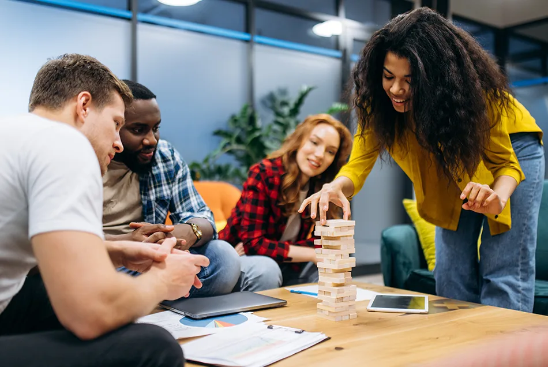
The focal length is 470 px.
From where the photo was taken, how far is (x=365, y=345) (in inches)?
43.3

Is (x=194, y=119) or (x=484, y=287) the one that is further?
(x=194, y=119)

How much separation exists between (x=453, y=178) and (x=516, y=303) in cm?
53

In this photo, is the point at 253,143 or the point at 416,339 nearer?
the point at 416,339

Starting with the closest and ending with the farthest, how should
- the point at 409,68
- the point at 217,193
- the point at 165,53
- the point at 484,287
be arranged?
1. the point at 409,68
2. the point at 484,287
3. the point at 217,193
4. the point at 165,53

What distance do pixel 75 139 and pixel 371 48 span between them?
1122 millimetres

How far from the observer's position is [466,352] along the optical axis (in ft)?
3.48

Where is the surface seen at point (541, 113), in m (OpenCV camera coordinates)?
(2.96, -0.77, 5.18)

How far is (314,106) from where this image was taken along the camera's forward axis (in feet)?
17.2

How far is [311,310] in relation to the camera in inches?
57.9

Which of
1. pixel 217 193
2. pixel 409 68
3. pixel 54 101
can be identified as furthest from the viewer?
pixel 217 193

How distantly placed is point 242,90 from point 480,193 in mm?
3623

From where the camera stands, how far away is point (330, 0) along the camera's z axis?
210 inches

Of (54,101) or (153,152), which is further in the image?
(153,152)

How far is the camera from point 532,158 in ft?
5.79

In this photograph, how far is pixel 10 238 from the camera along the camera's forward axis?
0.81 metres

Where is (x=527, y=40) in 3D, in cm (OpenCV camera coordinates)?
(295, -167, 546)

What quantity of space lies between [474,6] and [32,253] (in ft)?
20.2

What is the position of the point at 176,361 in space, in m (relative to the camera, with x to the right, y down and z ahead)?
(-0.16, 0.30, 0.79)

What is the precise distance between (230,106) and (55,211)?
404cm

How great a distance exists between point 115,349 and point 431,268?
2.39 m

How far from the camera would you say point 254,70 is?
4793mm

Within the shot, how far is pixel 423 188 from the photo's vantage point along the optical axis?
187 centimetres
